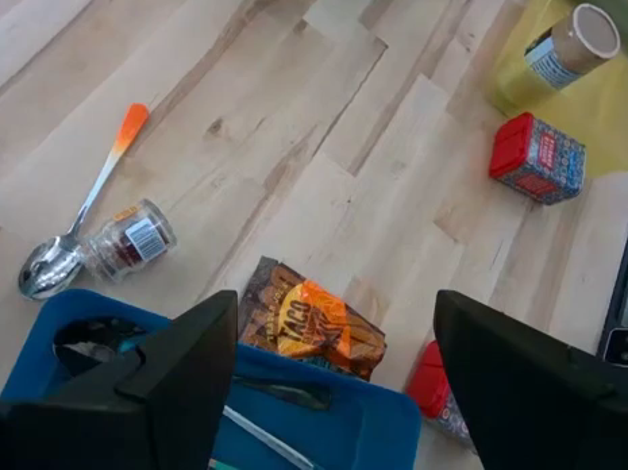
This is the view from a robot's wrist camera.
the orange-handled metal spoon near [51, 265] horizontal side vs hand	Left.
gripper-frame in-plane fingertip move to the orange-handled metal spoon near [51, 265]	Left: 175 millimeters and down: 64 millimeters.
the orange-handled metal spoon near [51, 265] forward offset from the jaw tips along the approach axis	165 millimeters.
